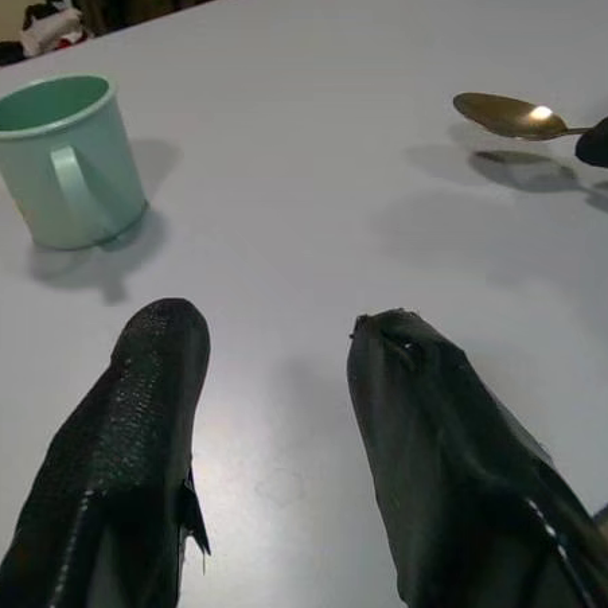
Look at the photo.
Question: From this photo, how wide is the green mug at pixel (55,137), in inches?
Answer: 2.9

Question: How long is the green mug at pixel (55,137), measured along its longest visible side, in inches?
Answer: 4.3

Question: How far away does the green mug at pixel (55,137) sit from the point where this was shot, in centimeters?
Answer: 28.1

